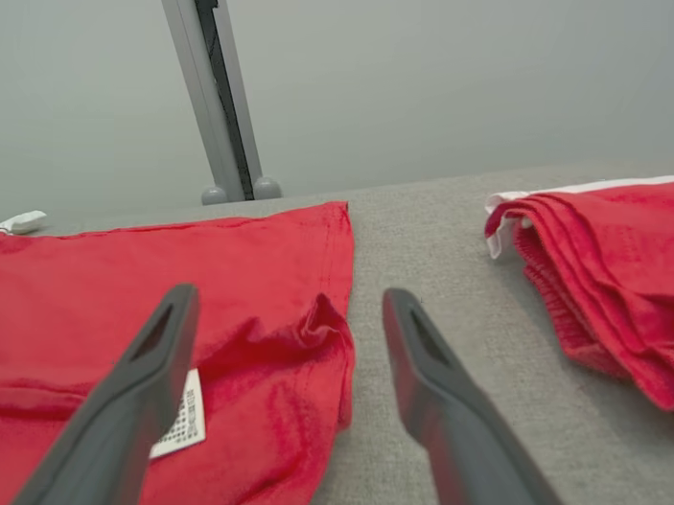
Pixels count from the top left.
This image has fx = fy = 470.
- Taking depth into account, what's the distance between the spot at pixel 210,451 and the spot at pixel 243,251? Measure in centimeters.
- 16 centimetres.
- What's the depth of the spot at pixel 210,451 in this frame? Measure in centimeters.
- 16 centimetres.
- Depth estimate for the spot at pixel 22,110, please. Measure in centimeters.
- 60 centimetres.
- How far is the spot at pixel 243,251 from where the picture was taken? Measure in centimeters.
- 30 centimetres.
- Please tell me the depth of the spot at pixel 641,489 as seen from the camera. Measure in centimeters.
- 16 centimetres.
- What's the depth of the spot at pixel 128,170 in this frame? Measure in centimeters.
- 66 centimetres.
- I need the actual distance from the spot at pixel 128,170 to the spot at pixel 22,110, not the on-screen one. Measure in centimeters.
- 16 centimetres.
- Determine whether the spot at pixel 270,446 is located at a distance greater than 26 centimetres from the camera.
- No.
